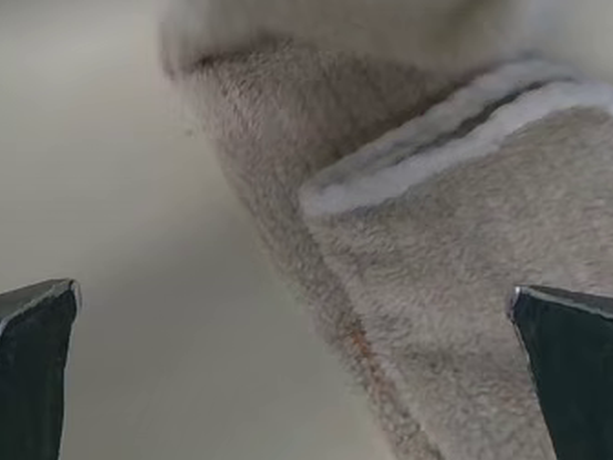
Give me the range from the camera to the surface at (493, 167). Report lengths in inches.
9.5 inches
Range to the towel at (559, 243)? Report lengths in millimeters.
233 millimeters
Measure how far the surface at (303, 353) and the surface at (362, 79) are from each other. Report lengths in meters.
0.097 meters
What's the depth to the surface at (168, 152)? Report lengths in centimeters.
25.2 centimeters
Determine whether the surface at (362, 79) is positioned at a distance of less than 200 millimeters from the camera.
No
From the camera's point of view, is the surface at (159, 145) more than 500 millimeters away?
No
